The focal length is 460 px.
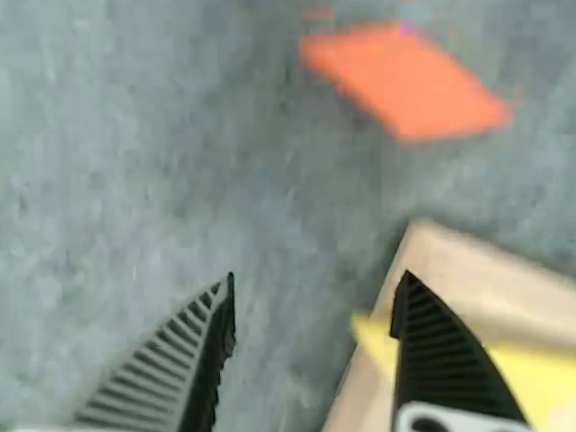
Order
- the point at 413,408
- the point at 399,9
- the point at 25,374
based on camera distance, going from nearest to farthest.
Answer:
the point at 413,408 → the point at 399,9 → the point at 25,374

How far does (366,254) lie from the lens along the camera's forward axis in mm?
140

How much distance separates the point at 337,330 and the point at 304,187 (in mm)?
47

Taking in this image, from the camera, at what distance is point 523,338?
0.473 ft

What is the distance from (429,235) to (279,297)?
1.91 inches

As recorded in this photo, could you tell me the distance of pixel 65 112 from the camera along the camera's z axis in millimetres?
131

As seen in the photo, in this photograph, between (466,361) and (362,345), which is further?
(362,345)

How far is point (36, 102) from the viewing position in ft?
0.429

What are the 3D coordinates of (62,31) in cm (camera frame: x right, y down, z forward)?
(-6.1, -5.0, 12.5)

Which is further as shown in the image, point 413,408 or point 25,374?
point 25,374

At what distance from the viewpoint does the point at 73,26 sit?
0.409 feet

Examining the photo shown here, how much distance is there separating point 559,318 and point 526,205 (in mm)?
37

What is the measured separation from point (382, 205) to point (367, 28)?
4.9 cm

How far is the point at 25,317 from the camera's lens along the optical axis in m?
0.154

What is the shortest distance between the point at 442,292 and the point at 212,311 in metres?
0.072

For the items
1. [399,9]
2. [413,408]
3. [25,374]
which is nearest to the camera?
[413,408]

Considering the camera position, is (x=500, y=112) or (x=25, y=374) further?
(x=25, y=374)

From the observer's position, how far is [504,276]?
13.9 centimetres

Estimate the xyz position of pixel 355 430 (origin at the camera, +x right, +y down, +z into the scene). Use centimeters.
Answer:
(2.2, 6.9, 15.1)

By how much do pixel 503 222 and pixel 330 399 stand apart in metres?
0.077

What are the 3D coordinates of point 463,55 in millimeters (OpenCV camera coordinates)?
(47, -43, 126)

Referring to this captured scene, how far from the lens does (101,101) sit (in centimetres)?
13.0

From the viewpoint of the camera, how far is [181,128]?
13.1cm
